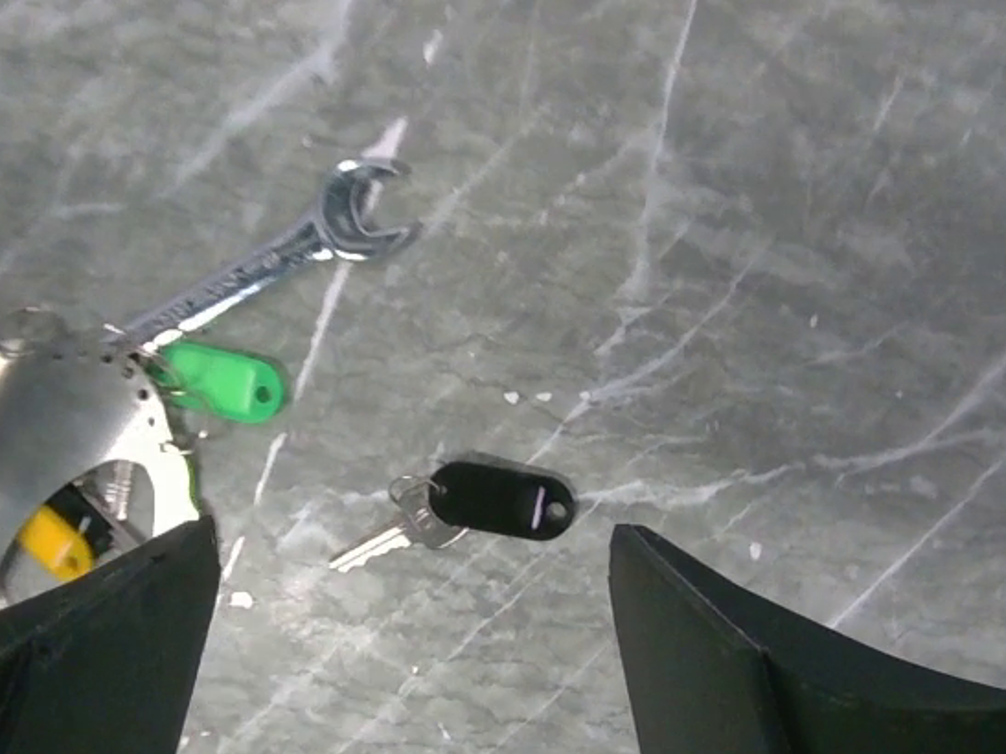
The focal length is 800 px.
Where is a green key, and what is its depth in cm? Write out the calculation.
Pixel: (227, 381)
Endpoints: (169, 369), (283, 398)
Size in the image = √((283 - 169)² + (398 - 369)²) = 118 px
True size ≈ 4.3 cm
Distance = focal length × true size / size in the image = 800 × 4.3 / 118 = 29.2 cm
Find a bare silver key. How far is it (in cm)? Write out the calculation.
Pixel: (416, 528)
Endpoints: (347, 571), (429, 509)
Size in the image = √((429 - 347)² + (571 - 509)²) = 103 px
True size ≈ 3.7 cm
Distance = focal length × true size / size in the image = 800 × 3.7 / 103 = 28.7 cm
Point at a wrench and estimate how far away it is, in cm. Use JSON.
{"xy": [330, 234], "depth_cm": 26.7}
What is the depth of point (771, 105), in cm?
24.5
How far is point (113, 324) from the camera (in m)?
0.288
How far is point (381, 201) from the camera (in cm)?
26.6
